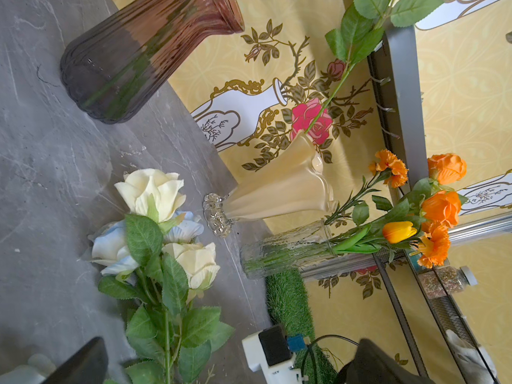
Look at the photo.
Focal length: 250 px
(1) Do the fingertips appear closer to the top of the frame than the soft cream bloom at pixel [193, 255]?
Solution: No
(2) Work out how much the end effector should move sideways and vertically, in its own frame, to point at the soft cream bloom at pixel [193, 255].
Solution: 3.9 centimetres left; 9.3 centimetres down
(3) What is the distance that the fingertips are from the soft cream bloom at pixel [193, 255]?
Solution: Around 20.7 centimetres
